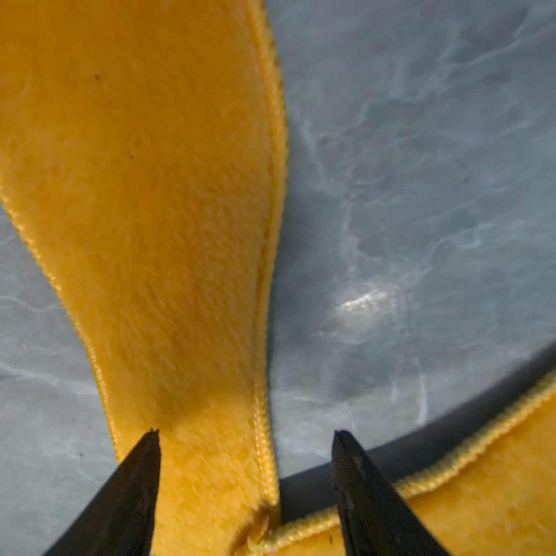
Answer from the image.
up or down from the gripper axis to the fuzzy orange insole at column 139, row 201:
Up.
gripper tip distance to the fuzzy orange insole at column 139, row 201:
7.7 centimeters.
